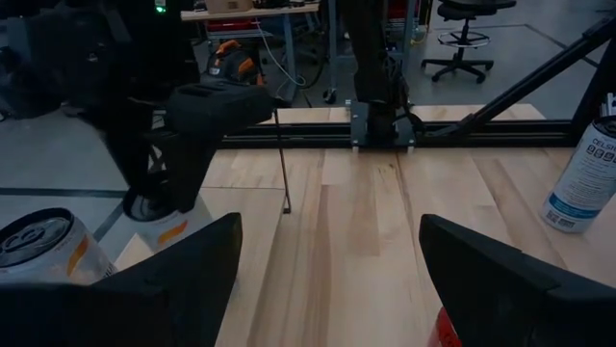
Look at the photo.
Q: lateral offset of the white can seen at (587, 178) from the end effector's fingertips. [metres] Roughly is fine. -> 0.32 metres to the right
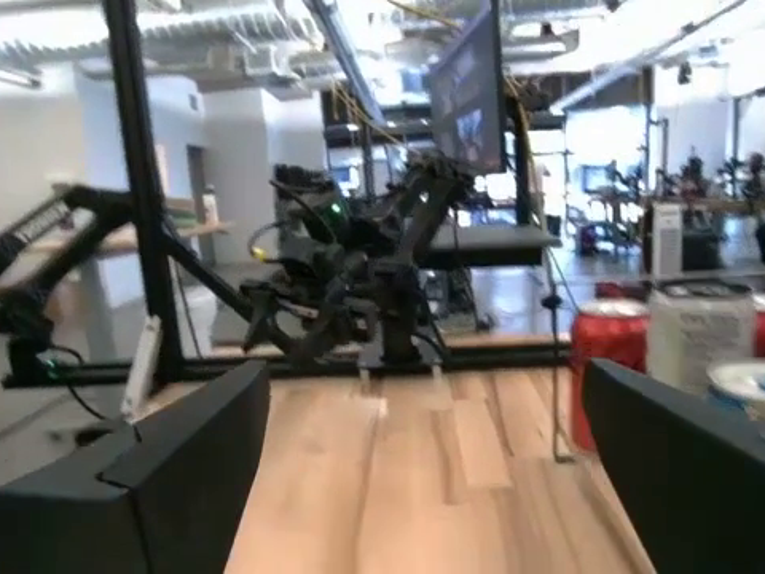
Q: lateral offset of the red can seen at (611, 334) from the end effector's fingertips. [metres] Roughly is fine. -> 0.16 metres to the right
